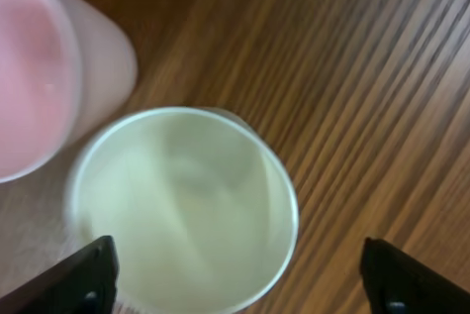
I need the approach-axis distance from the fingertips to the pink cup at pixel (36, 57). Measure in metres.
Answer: approx. 0.030 metres
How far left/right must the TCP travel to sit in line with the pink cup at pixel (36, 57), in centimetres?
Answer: 6.7 centimetres left
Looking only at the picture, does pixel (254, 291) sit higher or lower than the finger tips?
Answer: lower
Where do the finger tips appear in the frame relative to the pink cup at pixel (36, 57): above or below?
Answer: below
